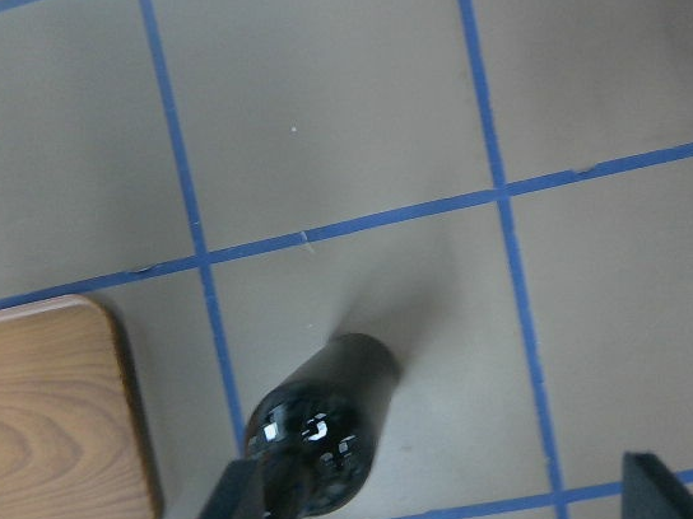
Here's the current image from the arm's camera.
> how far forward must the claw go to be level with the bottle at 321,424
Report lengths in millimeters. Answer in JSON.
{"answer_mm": 137}
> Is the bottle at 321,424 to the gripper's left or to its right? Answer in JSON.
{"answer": "left"}
